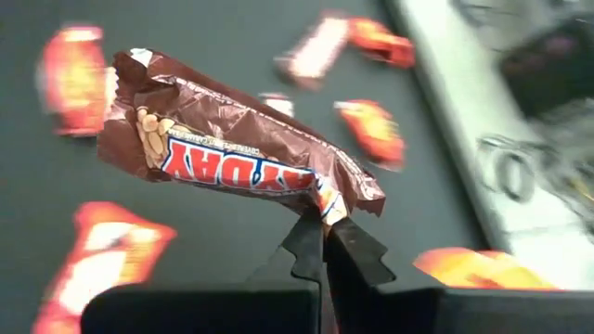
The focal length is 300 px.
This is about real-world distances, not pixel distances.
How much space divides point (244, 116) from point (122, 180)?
15.9 centimetres

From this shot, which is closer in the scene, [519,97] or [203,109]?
[203,109]

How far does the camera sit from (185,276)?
0.711 ft

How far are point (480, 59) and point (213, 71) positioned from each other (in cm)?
226.1

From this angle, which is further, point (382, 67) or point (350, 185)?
point (382, 67)

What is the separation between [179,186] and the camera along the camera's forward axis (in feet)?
0.75

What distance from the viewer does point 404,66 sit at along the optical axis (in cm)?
36.6

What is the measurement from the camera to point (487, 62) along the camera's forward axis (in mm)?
2038

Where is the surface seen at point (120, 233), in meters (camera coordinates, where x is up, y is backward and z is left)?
(-0.041, -0.190, 0.114)

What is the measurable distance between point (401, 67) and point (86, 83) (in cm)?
32.3

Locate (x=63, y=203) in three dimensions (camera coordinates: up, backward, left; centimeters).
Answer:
(-2.3, -19.7, 15.5)

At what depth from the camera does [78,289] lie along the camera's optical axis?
0.565 ft

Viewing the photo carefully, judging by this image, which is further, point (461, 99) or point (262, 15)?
point (461, 99)

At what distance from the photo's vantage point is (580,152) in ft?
7.49

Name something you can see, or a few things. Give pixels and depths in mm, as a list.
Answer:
- brown bar (232,152): 100 mm

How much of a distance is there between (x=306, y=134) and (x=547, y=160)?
258.3 centimetres

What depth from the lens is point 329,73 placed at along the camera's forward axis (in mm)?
318

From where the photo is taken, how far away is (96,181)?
0.21 metres
